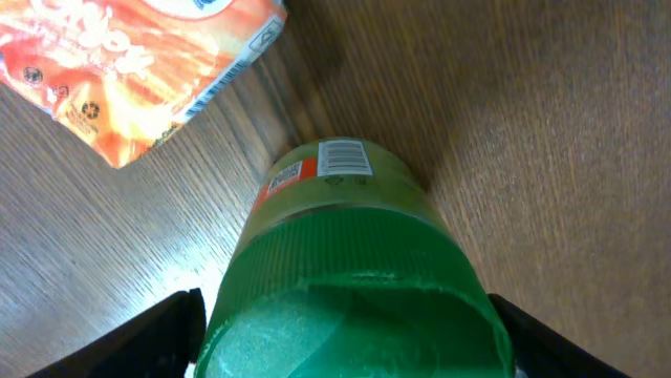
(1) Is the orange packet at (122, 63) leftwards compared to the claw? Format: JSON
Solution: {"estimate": true}
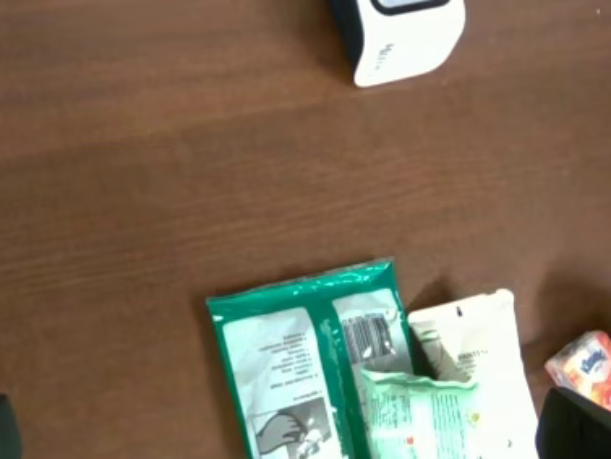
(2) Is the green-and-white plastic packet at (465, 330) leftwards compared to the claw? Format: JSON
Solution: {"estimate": false}
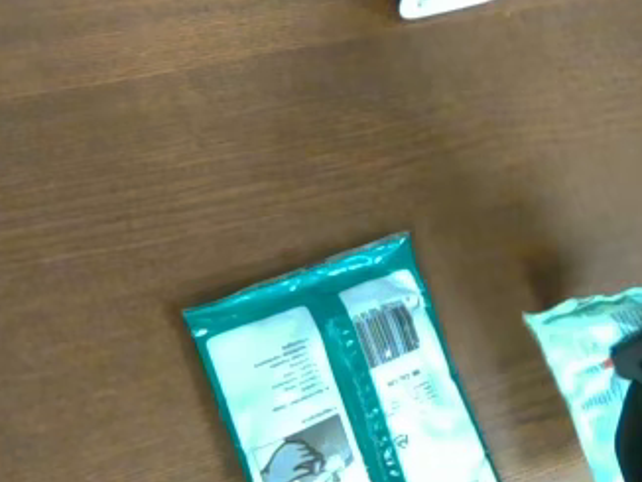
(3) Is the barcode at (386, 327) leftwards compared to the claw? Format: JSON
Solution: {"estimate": false}
